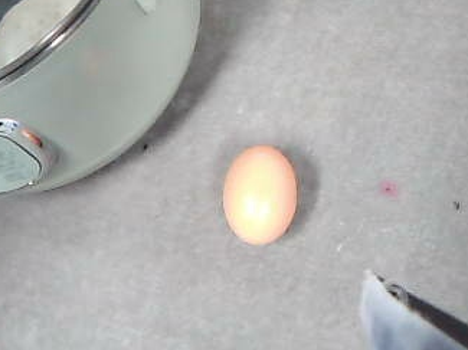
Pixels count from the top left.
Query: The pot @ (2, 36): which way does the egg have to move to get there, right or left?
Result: left
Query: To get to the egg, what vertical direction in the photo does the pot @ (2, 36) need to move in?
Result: down
